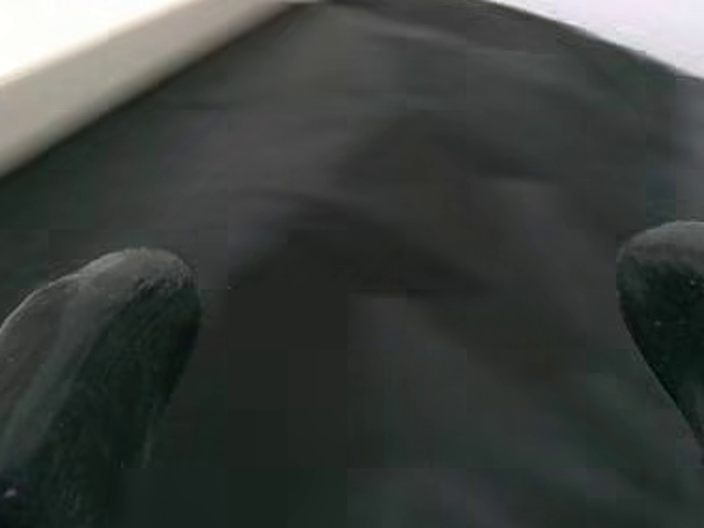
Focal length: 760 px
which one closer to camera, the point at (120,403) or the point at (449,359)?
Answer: The point at (120,403)
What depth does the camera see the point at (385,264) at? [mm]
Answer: 262 millimeters
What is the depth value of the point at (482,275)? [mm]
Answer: 264 millimeters
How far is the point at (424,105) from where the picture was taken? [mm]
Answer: 369 millimeters
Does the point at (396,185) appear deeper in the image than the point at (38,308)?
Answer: Yes
